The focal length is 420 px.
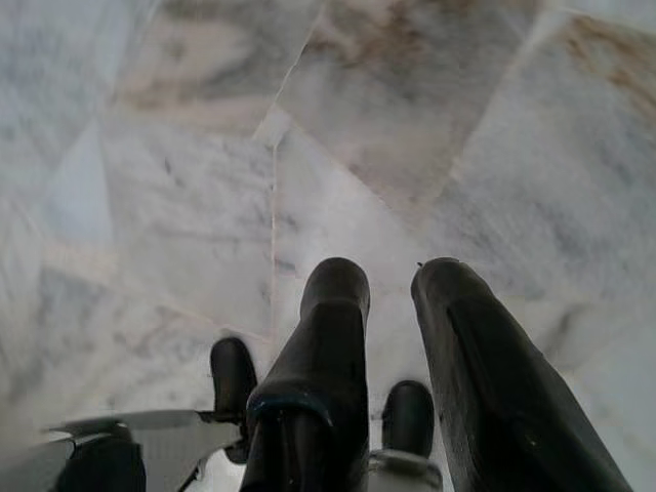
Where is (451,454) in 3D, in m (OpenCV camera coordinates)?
(0.022, 0.038, 0.073)

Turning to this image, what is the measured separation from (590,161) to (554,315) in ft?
0.710

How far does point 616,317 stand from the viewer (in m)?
0.546

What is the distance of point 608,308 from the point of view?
1.800ft

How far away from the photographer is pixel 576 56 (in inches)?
22.39

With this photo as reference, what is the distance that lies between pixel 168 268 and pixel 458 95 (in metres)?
0.543

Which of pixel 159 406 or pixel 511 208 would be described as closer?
pixel 511 208

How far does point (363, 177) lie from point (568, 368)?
39.1cm

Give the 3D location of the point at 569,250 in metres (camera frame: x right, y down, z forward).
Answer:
(0.334, 0.012, 0.563)

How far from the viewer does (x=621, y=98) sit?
0.553 metres

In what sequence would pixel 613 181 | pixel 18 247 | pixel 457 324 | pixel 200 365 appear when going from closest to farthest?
pixel 457 324
pixel 613 181
pixel 200 365
pixel 18 247

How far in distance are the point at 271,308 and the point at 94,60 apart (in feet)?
2.005

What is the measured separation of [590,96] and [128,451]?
2.246ft

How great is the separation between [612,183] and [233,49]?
62.0 cm

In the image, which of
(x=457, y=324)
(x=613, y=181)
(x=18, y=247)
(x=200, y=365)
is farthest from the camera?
(x=18, y=247)

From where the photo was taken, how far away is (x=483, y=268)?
585mm

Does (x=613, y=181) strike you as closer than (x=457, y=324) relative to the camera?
No

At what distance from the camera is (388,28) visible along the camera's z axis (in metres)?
0.634

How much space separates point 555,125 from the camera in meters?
0.571

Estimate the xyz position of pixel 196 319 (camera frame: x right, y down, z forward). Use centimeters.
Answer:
(-21.7, 12.9, 68.9)

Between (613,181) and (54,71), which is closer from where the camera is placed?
(613,181)

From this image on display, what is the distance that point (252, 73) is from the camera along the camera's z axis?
2.266 ft

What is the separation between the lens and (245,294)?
2.196ft
